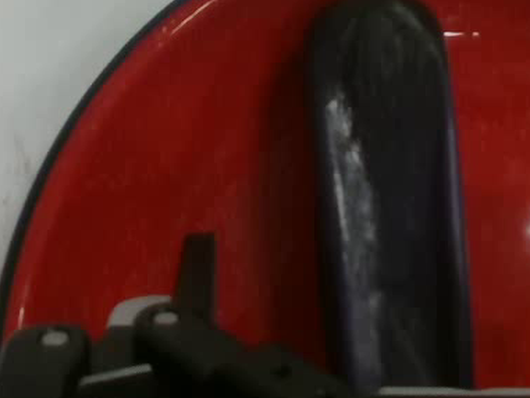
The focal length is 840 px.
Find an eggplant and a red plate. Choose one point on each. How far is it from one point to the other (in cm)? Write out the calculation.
Eggplant: pixel (391, 191), depth ≈ 20.7 cm
Red plate: pixel (163, 176), depth ≈ 22.8 cm
Difference in the image plane ≈ 5.9 cm
Depth difference = 22.8 − 20.7 = 2.1 cm
Straight-line distance = √(difference in the image plane² + depth difference²) = √(5.9² + 2.1²) = 6.3 cm
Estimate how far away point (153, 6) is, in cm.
26.5
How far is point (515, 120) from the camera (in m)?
0.25
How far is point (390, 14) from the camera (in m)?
0.22
